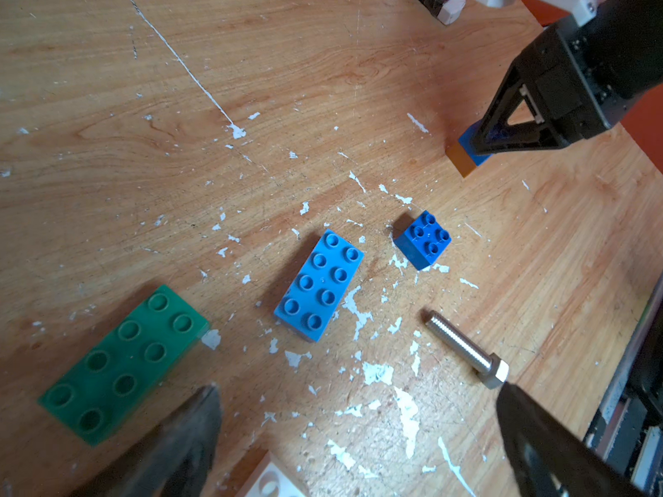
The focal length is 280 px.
* **front-most of the spot at pixel column 528, row 325, the spot at pixel column 449, row 332:** The spot at pixel column 449, row 332.
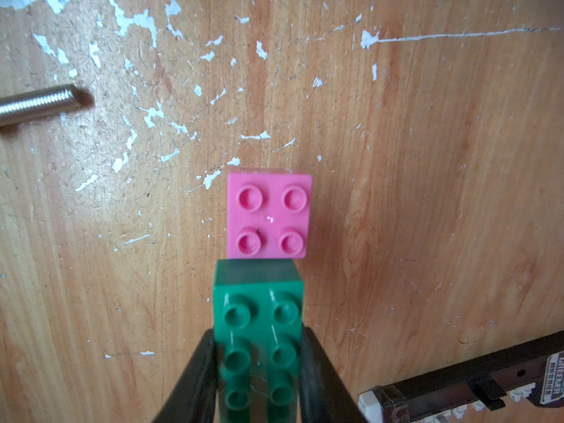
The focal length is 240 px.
* **front-most of the spot at pixel column 519, row 64, the spot at pixel column 427, row 330:** The spot at pixel column 519, row 64.
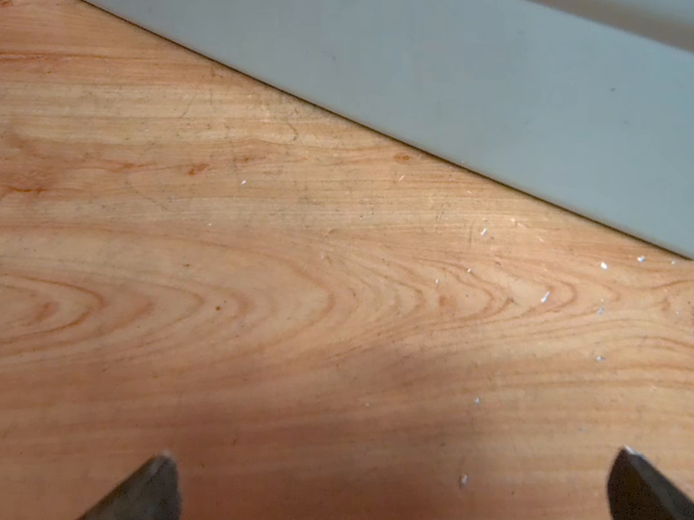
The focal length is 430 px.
* **front-most of the spot at pixel column 609, row 243, the spot at pixel column 383, row 508:** The spot at pixel column 383, row 508.
